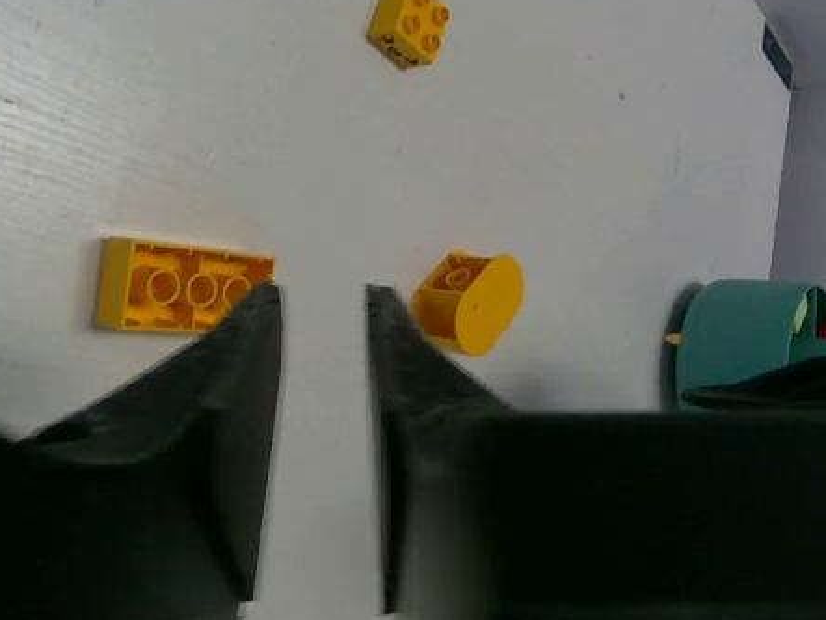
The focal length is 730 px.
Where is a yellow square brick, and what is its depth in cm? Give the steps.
Pixel: (412, 17)
Edges: (375, 11), (442, 33)
Size in the image = sqrt((442 - 375)^2 + (33 - 11)^2) = 71 px
Real size ≈ 3.6 cm
Distance = focal length * real size / size in the image = 730 * 3.6 / 71 = 37.0 cm
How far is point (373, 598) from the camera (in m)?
0.372
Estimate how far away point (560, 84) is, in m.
0.485
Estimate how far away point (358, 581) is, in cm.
36.4
